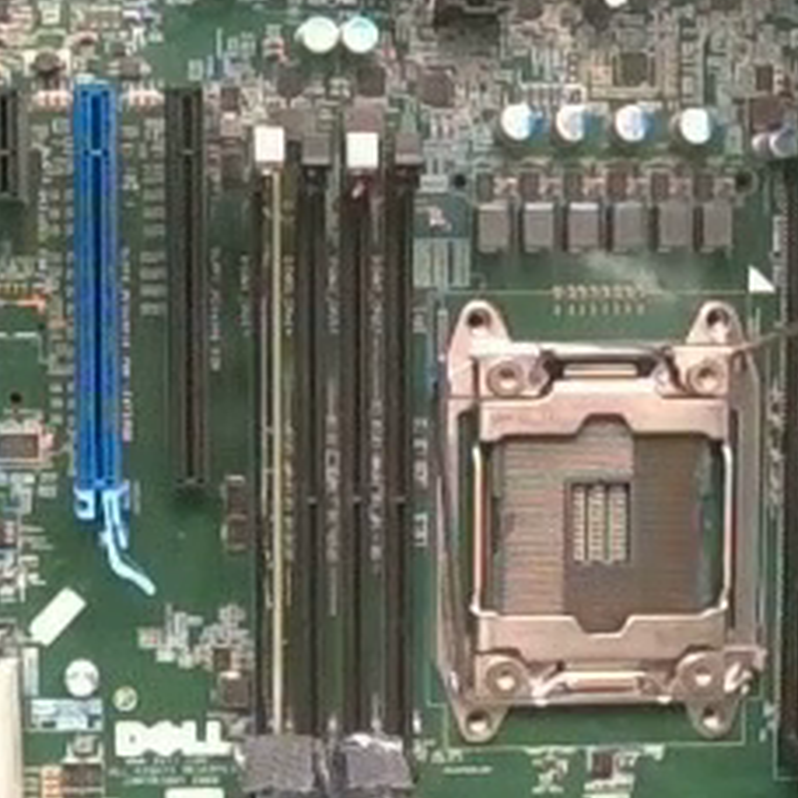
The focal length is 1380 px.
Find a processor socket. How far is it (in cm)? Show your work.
Location: (603, 467)
Edges: (596, 346), (602, 706)
Size in the image = sqrt((602 - 596)^2 + (706 - 346)^2) = 360 px
Real size ≈ 8.5 cm
Depth = focal length * real size / size in the image = 1380 * 8.5 / 360 = 32.6 cm
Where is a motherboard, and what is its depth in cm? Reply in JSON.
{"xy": [292, 299], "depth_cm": 32.1}
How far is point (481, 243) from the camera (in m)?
0.32
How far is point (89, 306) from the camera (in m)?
0.31
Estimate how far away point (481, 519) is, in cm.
32.2
